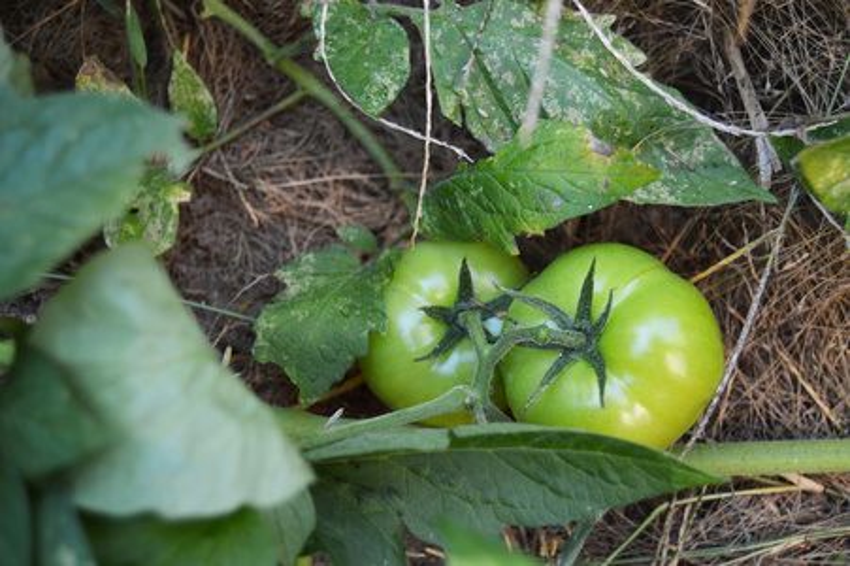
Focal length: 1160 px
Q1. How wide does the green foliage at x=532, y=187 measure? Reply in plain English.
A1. I'd estimate 3.2 centimetres.

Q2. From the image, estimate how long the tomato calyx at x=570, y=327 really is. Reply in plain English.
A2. About 4.9 centimetres.

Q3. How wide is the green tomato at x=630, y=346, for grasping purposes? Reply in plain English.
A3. Around 7.2 centimetres, I'd say.

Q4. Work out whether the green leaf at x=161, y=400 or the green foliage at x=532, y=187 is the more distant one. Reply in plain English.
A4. The green foliage is deeper.

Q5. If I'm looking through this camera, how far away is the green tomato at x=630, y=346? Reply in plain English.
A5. Its depth is about 39.3 centimetres.

